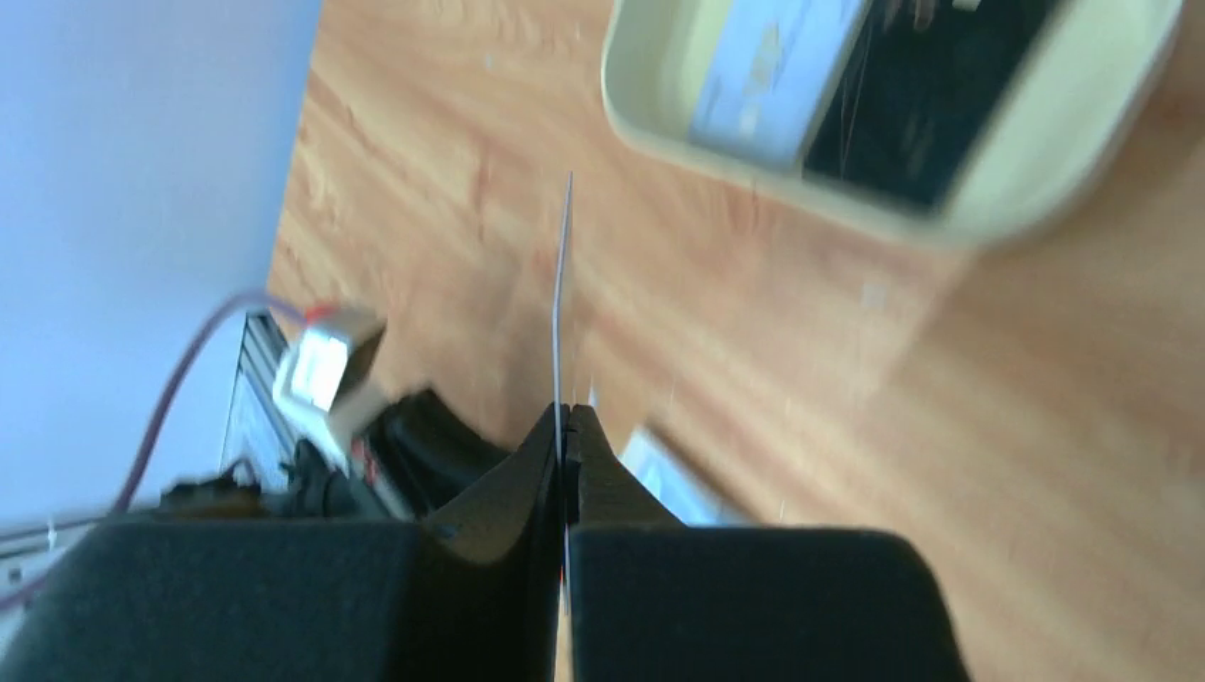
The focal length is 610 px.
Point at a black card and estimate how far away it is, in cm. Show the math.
Location: (924, 100)
Edges: (853, 51), (992, 111)
Span in the image = √((992 − 853)² + (111 − 51)²) = 151 px
Actual span ≈ 5.5 cm
Depth = focal length × actual span / span in the image = 610 × 5.5 / 151 = 22.2 cm
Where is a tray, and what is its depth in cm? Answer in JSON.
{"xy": [1052, 157], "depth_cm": 18.8}
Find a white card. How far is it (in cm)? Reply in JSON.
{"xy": [777, 71], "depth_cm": 24.9}
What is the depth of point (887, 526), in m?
0.235
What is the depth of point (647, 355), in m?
0.314
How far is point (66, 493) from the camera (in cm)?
71.2
